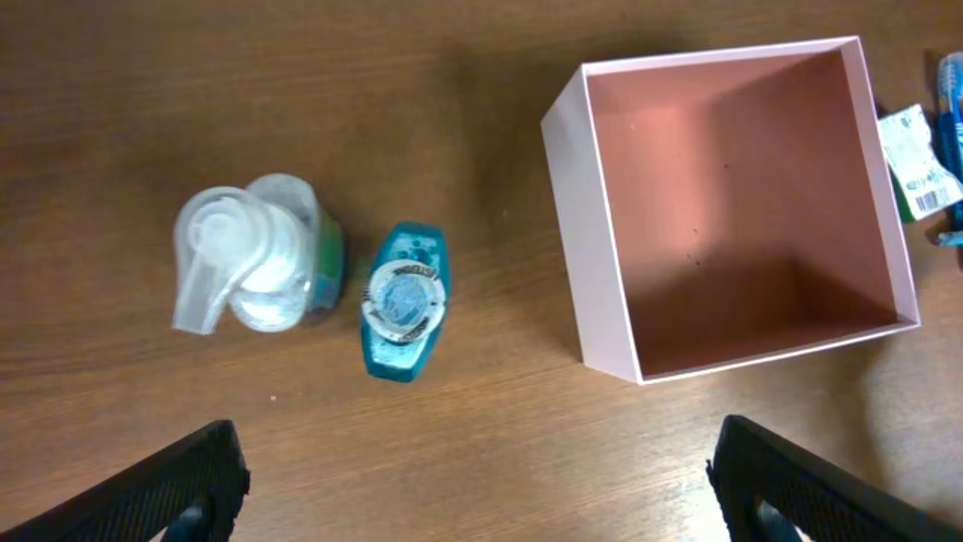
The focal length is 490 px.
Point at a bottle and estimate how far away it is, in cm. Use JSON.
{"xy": [259, 240], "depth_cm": 19.1}
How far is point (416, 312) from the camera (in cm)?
18.3
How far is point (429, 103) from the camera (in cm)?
37.0
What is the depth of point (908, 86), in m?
0.429
